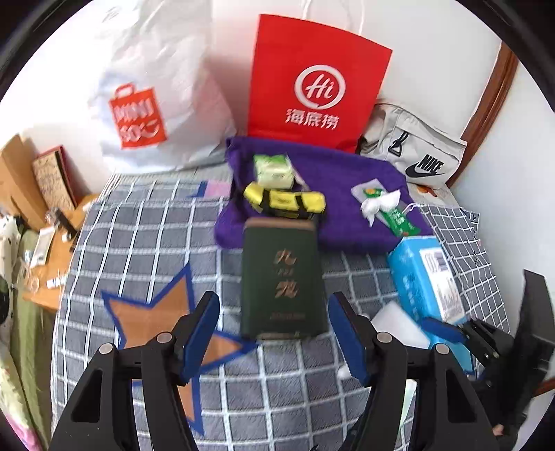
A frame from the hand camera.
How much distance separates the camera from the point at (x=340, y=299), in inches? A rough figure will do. Close to 4 in.
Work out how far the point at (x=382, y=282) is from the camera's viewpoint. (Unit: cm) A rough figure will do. Looks like 28 cm.
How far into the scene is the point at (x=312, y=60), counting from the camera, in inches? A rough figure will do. 9 in, roughly.
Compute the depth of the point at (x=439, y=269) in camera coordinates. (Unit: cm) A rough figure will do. I'd say 23 cm.
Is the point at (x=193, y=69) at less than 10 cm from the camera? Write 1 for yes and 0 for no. 0
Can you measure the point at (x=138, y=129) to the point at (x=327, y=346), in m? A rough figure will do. 0.37 m
